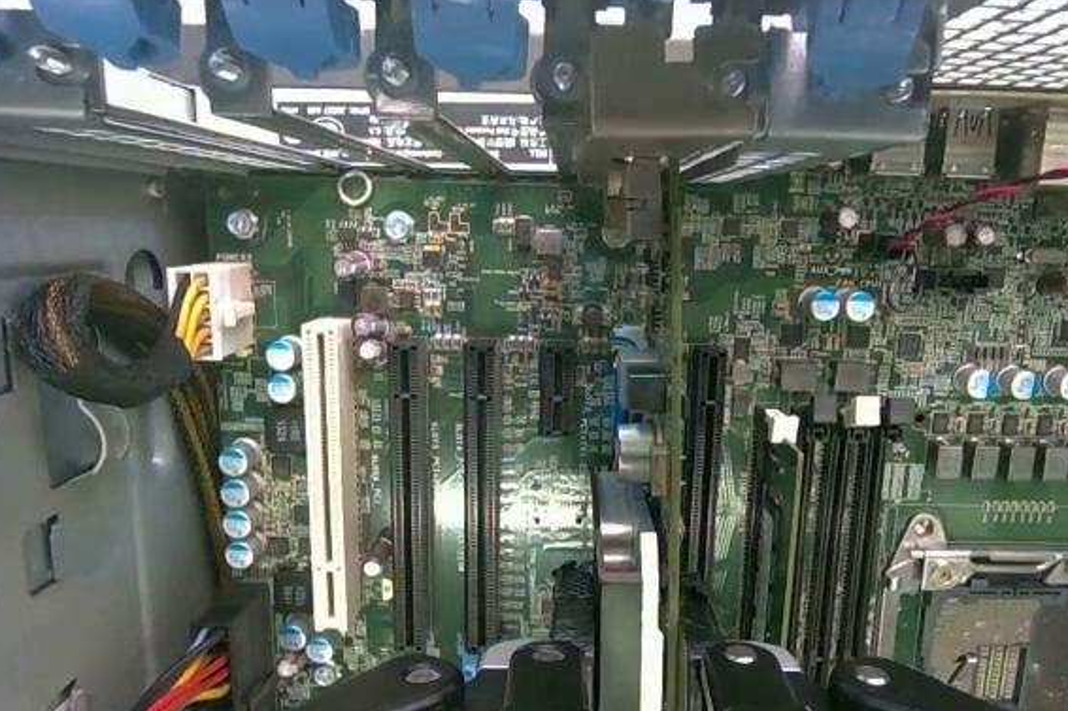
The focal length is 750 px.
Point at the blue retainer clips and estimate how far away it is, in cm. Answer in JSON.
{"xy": [472, 14], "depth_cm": 7.6}
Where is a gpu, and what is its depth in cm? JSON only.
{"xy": [627, 589], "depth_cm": 12.5}
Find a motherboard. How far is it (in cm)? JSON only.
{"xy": [536, 280], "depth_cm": 20.2}
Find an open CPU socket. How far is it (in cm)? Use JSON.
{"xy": [1008, 628], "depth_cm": 22.1}
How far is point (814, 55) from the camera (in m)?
0.081
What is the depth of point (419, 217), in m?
0.199
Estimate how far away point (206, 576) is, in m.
0.215
